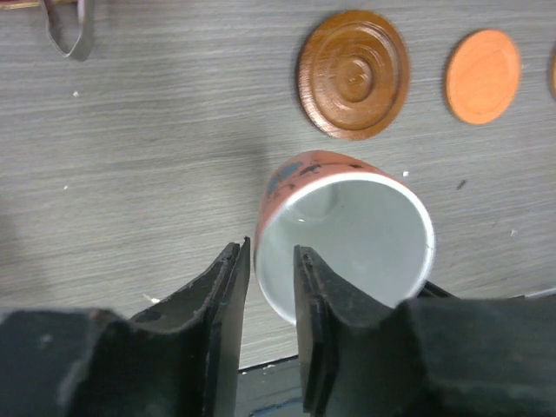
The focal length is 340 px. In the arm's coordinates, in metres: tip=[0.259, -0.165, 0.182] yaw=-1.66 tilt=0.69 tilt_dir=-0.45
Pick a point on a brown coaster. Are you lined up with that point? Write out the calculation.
Brown coaster: pixel (354, 61)
Going straight down, the gripper lands at: (269, 249)
Offset right in the image ~ 0.119 m
Offset up in the image ~ 0.111 m
Image right, in the arm's axes = (cos(yaw), sin(yaw)) = (cos(-1.66), sin(-1.66)) = (-0.089, -0.996)
Image up, in the arm's axes = (-sin(yaw), cos(yaw)) = (0.996, -0.089)
Move = offset right * image right + offset up * image up = 0.119 * (-0.089, -0.996) + 0.111 * (0.996, -0.089) = (0.100, -0.128) m
Goal = tip + move = (0.259, -0.165) + (0.100, -0.128) = (0.359, -0.293) m
Distance to move = sqrt(0.100**2 + (-0.128)**2) = 0.162 m
Lined up (within 0.02 m)? 0.162 >= 0.02, so no
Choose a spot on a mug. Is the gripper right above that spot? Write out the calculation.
Mug: pixel (327, 201)
Going straight down, the gripper lands at: (269, 249)
Offset right in the image ~ 0.060 m
Offset up in the image ~ 0.004 m
Image right, in the arm's axes = (cos(yaw), sin(yaw)) = (cos(-1.66), sin(-1.66)) = (-0.089, -0.996)
Image up, in the arm's axes = (-sin(yaw), cos(yaw)) = (0.996, -0.089)
Move = offset right * image right + offset up * image up = 0.060 * (-0.089, -0.996) + 0.004 * (0.996, -0.089) = (-0.001, -0.060) m
Goal = tip + move = (0.259, -0.165) + (-0.001, -0.060) = (0.258, -0.225) m
Distance to move = sqrt((-0.001)**2 + (-0.060)**2) = 0.060 m
Lined up (within 0.02 m)? 0.060 >= 0.02, so no
